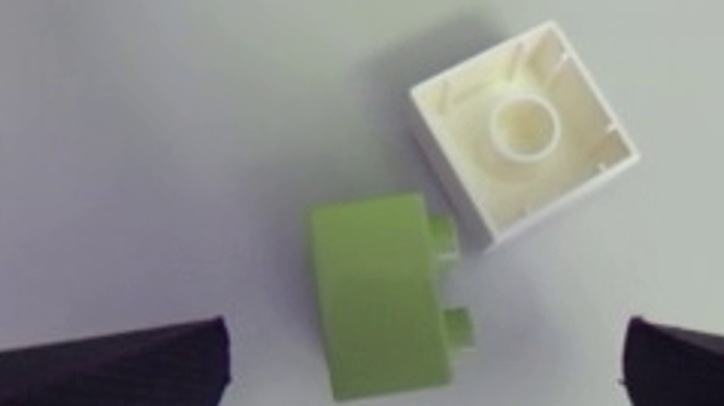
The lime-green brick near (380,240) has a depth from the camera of 11 cm.
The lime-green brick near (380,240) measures 2 cm across.
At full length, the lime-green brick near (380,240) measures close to 3 cm.
